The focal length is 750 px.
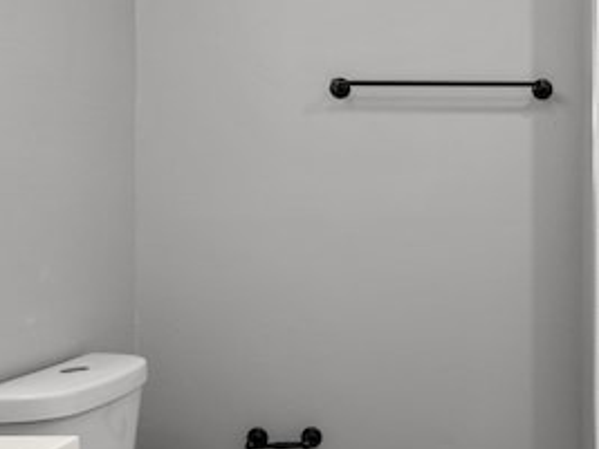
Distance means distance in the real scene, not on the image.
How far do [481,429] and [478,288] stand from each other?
0.41 meters

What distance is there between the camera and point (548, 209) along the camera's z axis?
81.1 inches

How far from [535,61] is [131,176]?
1.20 metres

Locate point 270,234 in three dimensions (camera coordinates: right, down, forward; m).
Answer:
(-0.07, 0.03, 2.23)

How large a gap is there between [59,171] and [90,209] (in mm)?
171

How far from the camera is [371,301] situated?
2.17m

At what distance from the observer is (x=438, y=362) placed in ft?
6.97

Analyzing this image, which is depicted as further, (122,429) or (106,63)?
(106,63)

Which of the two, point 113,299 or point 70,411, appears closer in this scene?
point 70,411

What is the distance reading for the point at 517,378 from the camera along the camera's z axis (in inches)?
81.7

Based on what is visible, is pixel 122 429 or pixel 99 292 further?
pixel 99 292

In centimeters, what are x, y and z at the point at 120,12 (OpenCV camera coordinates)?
(-46, -58, 221)

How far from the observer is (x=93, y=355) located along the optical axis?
1921mm

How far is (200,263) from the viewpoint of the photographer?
7.45ft

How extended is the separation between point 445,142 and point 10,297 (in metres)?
1.15

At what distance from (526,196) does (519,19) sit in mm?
510

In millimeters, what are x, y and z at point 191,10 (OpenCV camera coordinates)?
(-288, -613, 2283)

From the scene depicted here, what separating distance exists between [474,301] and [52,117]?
1.16 metres

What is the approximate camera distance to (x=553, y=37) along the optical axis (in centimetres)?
206

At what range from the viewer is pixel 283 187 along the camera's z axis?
2.22m

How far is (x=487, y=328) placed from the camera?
2093 millimetres
